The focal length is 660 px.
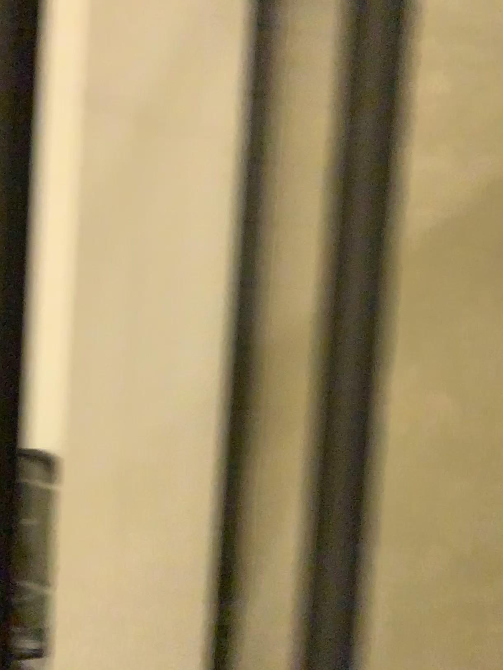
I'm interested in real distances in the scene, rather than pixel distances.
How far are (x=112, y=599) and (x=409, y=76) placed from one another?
1.36 meters

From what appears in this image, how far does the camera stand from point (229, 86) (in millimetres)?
1372

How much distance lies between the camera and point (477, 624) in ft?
3.03

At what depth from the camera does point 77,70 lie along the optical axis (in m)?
2.26

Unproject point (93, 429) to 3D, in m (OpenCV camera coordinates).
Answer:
(-0.36, 0.22, 1.53)

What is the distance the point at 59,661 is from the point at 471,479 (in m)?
1.24

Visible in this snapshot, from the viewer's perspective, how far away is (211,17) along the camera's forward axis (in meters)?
1.37

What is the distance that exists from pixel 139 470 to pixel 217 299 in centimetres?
44

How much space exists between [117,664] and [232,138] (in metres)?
1.18

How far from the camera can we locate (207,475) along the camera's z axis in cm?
136

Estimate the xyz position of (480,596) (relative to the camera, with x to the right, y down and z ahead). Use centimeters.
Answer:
(31, 36, 91)

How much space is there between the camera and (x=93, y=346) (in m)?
1.52

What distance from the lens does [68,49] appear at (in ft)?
7.45

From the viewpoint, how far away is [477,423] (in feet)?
2.71

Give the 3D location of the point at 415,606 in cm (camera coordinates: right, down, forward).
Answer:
(24, 39, 96)

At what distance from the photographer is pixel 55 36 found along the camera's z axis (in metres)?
2.29
